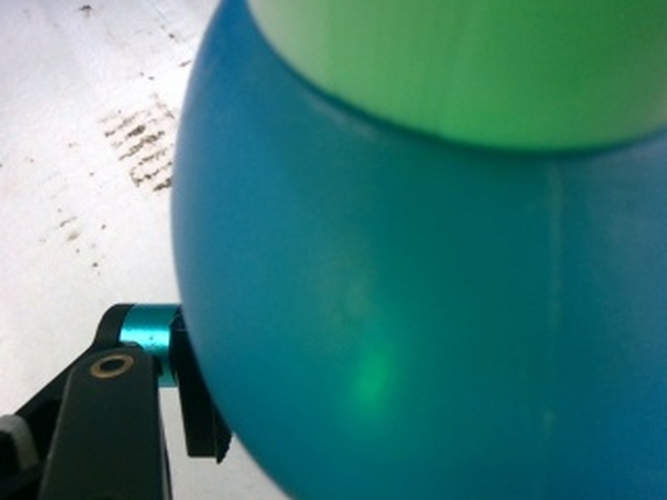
Operator: how about pixel 23,86, is it farther than 500 mm from the camera
(Y/N)
Robot: N
Operator: I want to know how far pixel 82,155 is from the camera. Give it in mm.
Robot: Looks like 250 mm.
Operator: What's the distance between pixel 99,46 and pixel 51,301? Give it in mm.
Robot: About 185 mm.
Operator: Range to pixel 1,71? Give it in mm.
Robot: Pixel 1,71 sits about 287 mm away.
Operator: Of pixel 99,46 and pixel 140,282, is the latter farther from the camera? (Y/N)
Robot: N
Operator: Is pixel 128,221 in excess of 350 mm from the lens? (Y/N)
Robot: N
Operator: How much is the distance from pixel 23,86 to pixel 140,282? Give it in mm.
Robot: Roughly 171 mm.
